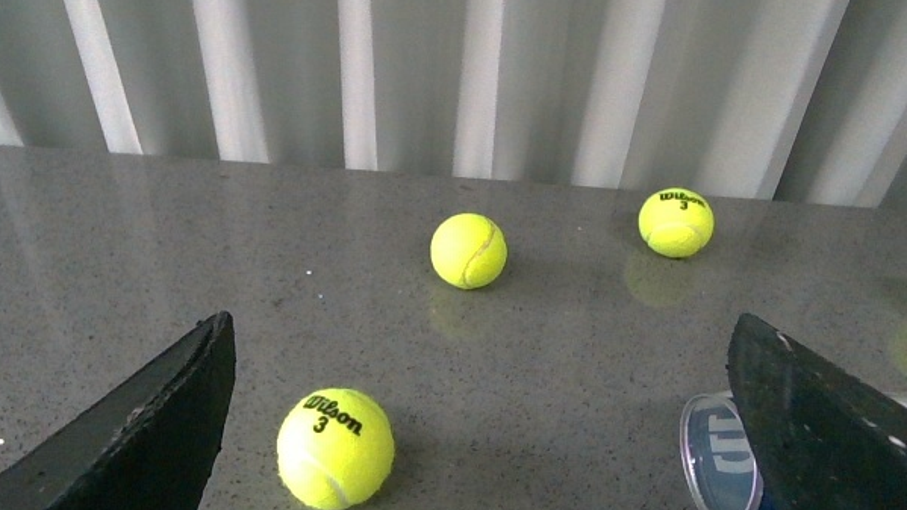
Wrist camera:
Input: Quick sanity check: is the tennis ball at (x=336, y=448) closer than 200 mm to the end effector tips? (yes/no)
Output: No.
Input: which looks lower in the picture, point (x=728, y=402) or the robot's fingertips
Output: Point (x=728, y=402).
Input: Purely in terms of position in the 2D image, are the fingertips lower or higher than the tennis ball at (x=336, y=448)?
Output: Higher.
